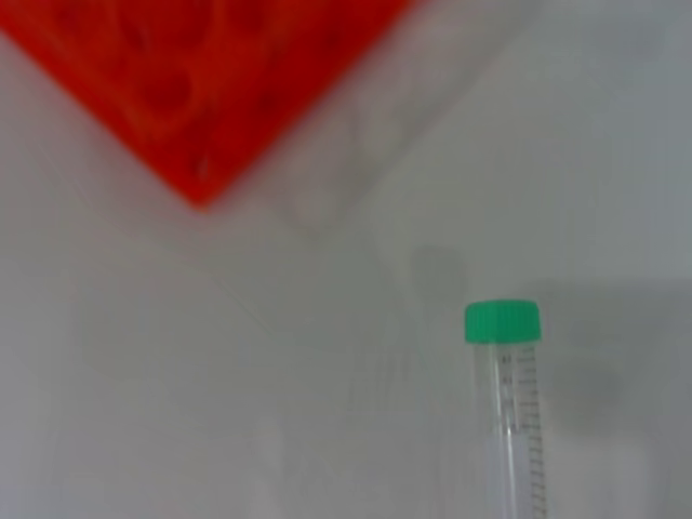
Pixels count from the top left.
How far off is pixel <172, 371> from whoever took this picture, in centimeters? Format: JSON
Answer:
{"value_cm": 23.7}
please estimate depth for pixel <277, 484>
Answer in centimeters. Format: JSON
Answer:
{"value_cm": 23.0}
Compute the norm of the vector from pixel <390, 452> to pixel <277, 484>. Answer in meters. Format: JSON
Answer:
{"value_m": 0.041}
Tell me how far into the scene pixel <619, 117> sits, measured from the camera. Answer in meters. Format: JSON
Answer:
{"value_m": 0.255}
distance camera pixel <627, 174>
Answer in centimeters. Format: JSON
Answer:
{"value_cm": 24.9}
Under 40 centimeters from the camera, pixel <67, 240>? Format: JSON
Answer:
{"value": true}
